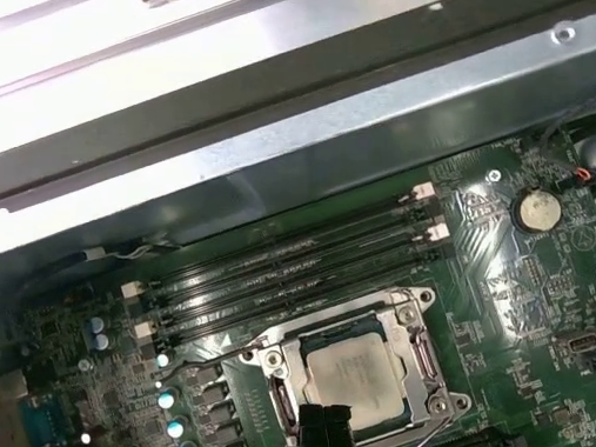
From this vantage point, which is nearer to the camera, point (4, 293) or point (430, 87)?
point (430, 87)

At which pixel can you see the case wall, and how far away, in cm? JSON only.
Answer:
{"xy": [332, 135], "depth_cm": 9.0}

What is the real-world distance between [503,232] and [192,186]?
0.19 meters

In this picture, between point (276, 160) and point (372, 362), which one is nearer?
point (276, 160)

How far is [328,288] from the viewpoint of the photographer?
23.2 centimetres

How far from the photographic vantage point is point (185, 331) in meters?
0.23

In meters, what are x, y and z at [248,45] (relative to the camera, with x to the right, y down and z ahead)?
(-0.029, -0.103, 0.275)

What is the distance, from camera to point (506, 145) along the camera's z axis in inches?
9.40

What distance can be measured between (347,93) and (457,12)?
0.03 meters

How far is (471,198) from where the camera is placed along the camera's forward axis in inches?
9.32

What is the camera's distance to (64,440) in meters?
0.23

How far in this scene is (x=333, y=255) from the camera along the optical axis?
23.5 cm

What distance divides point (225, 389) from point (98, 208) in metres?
0.17

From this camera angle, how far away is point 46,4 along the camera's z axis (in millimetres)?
278

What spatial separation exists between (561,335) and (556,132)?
0.10 meters

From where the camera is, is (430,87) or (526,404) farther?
(526,404)

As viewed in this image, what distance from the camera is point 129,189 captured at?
0.296 feet

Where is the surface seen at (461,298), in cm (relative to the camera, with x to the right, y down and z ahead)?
(8.2, 3.7, 23.2)
